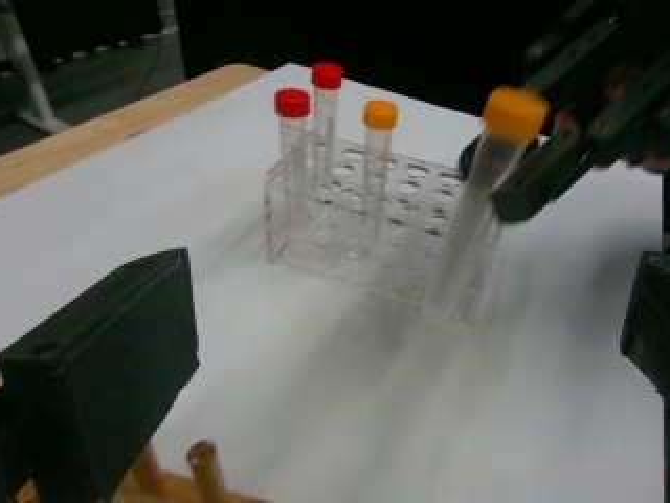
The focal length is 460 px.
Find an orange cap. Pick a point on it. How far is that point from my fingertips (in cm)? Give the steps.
Where the fingertips would meet: pixel (405, 282), depth ≈ 11.4 cm
Orange cap: pixel (516, 110), depth ≈ 15.3 cm
Ahead = object depth − fingertip depth = 15.3 − 11.4 = 3.9 cm
Right of the fingertips ≈ 4.1 cm
Down from the fingertips ≈ -5.6 cm
Distance = √(ahead² + right² + down²) = √(3.9² + 4.1² + (-5.6)²) = 8.0 cm
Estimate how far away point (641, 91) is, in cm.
16.9
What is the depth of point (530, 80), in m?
0.200
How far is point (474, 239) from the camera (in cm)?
19.8
